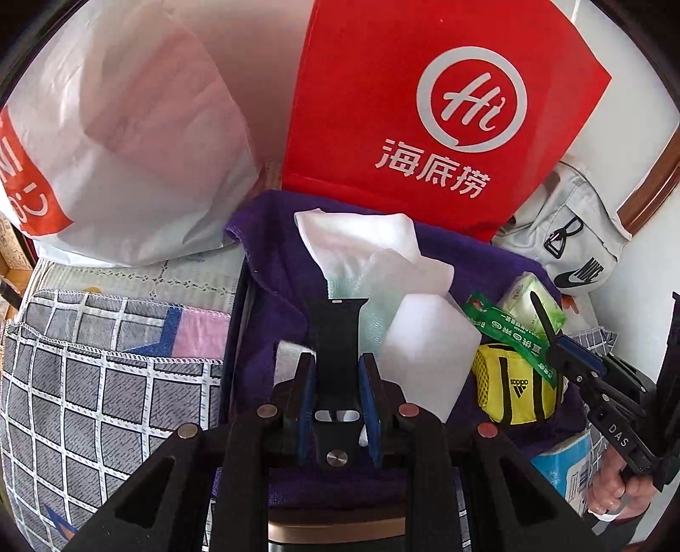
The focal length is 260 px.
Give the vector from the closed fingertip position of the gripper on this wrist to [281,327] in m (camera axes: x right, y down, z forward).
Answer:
(-0.035, -0.014, 0.034)

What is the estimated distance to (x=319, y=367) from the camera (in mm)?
117

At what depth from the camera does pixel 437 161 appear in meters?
0.165

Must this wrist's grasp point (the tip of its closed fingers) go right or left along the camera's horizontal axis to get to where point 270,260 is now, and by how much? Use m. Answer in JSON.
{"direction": "left", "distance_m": 0.045}

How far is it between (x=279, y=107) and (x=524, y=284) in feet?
0.908

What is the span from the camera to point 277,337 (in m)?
0.160

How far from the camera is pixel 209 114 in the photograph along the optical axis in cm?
11.0

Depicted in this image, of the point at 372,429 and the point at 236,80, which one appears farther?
the point at 236,80

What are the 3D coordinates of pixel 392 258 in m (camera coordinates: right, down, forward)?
(0.034, -0.022, 0.153)

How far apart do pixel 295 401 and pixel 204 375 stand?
9.8 cm

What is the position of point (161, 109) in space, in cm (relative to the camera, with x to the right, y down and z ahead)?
(-8.2, -8.7, 7.8)

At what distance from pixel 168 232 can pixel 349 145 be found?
0.136 meters

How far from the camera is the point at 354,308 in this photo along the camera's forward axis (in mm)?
128

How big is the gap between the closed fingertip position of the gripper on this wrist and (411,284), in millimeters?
63

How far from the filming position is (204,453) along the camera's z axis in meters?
0.060

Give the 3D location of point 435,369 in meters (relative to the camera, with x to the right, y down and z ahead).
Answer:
(0.050, 0.037, 0.121)

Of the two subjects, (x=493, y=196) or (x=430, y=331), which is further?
(x=493, y=196)

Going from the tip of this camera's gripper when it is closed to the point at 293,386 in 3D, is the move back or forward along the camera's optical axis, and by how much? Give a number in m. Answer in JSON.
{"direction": "back", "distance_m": 0.039}

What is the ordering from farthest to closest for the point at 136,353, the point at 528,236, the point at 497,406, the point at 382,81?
the point at 528,236, the point at 497,406, the point at 136,353, the point at 382,81

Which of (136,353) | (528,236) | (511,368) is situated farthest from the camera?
(528,236)

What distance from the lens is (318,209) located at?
192 mm

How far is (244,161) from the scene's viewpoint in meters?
0.166

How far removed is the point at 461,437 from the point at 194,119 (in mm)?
184

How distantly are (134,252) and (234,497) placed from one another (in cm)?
16.7

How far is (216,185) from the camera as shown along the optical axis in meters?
0.151

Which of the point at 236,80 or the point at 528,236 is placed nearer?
the point at 236,80

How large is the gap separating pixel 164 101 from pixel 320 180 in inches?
5.19
